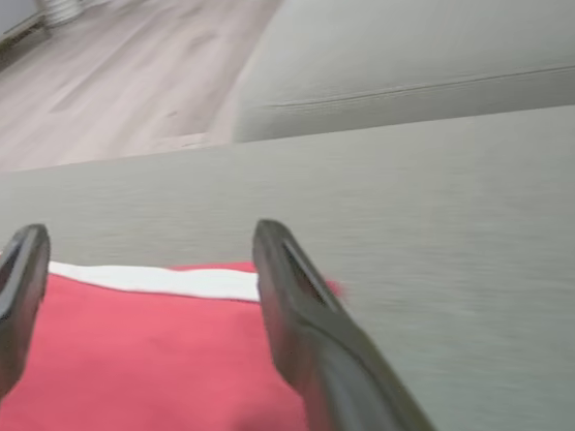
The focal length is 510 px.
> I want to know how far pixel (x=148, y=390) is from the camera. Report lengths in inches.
Looks like 6.2 inches.
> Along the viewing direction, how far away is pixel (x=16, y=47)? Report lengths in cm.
I'd estimate 282.3 centimetres.
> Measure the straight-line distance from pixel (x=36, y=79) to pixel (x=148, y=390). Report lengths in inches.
About 91.4 inches, straight-line.
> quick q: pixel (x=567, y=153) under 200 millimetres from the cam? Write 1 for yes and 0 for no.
0
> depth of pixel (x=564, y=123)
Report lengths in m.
That's 0.337 metres.
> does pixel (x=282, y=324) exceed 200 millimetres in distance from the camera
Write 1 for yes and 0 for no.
0
